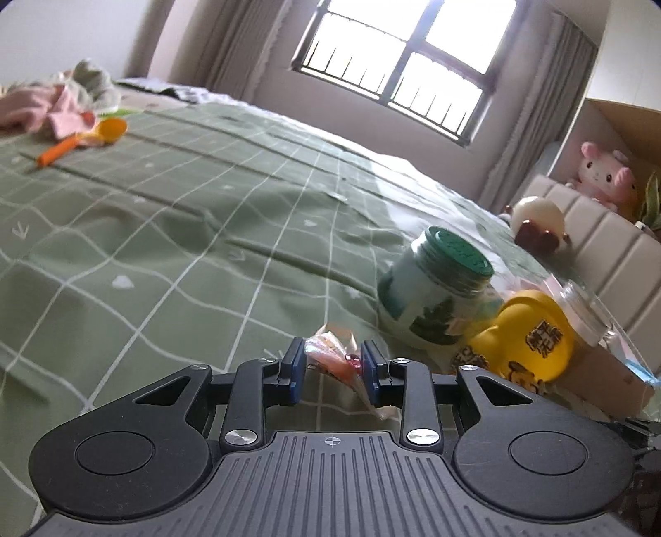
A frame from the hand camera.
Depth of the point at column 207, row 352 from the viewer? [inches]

5.7 in

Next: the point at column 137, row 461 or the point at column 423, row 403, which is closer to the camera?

the point at column 137, row 461

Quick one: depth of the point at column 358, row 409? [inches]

6.0 in

